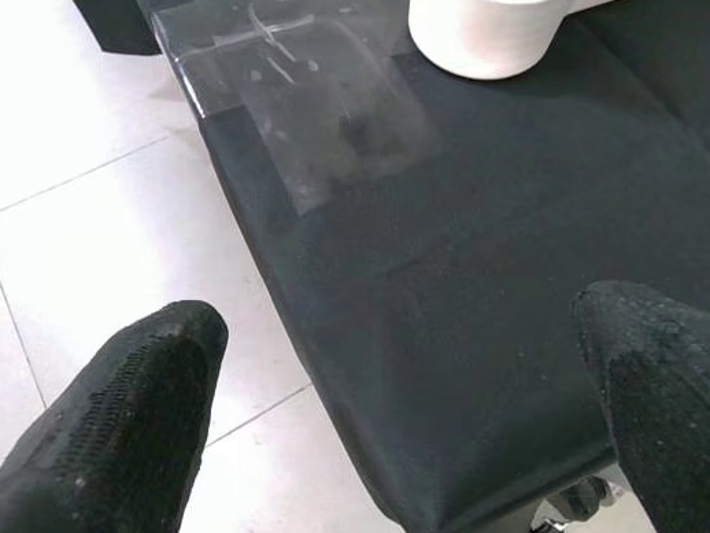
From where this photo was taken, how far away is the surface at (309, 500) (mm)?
756

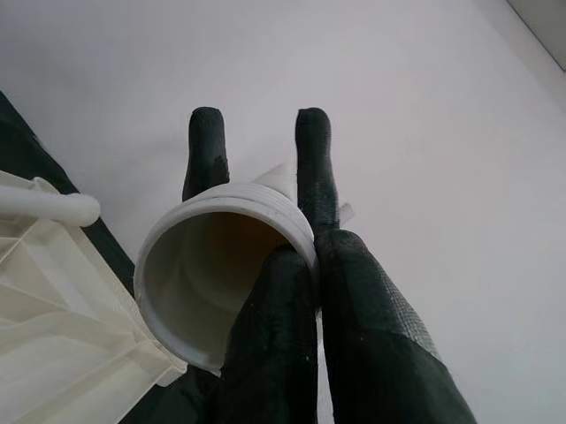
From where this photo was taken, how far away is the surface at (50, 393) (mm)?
289

